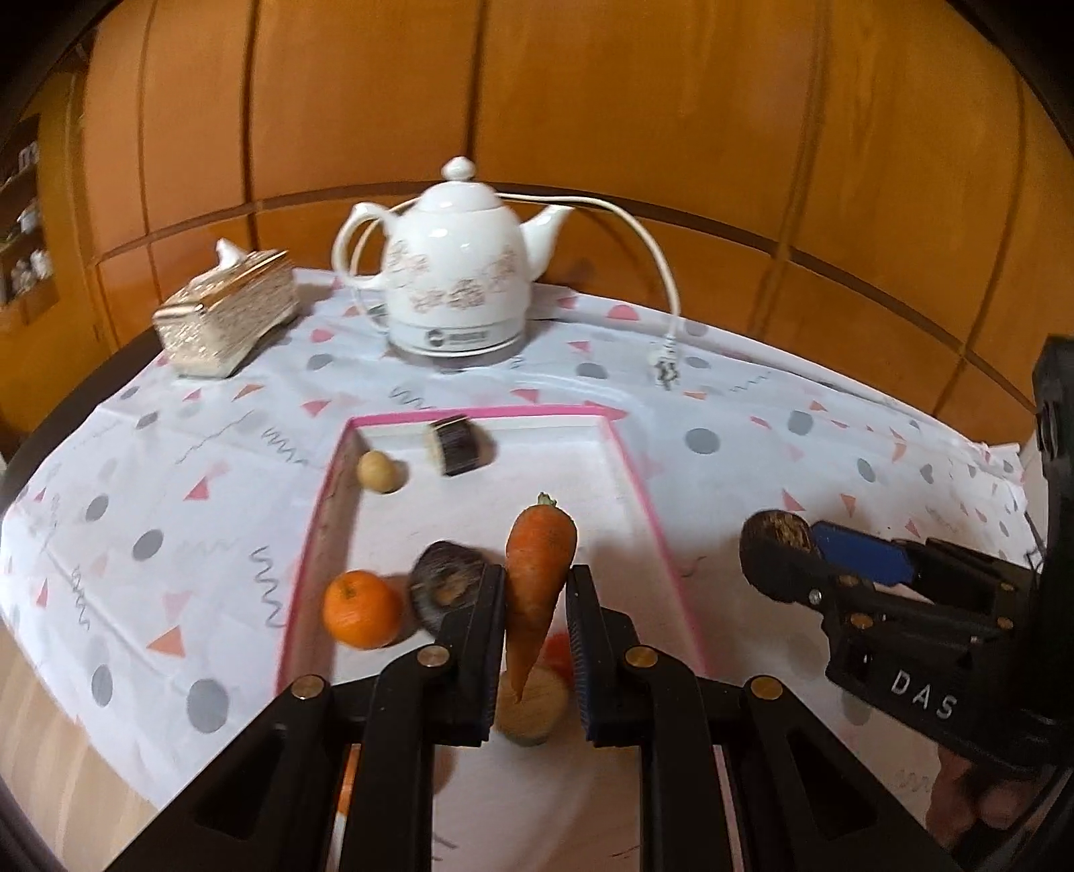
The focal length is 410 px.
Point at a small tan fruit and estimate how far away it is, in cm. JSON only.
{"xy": [377, 471], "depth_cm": 24.5}
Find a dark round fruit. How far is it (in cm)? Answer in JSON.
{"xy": [444, 585], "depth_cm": 18.2}
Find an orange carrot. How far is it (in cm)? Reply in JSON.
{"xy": [538, 578], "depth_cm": 11.1}
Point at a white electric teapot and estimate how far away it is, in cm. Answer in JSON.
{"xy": [464, 276], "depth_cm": 31.9}
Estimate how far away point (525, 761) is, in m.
0.145
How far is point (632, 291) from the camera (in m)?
0.452
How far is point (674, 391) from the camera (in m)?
0.373
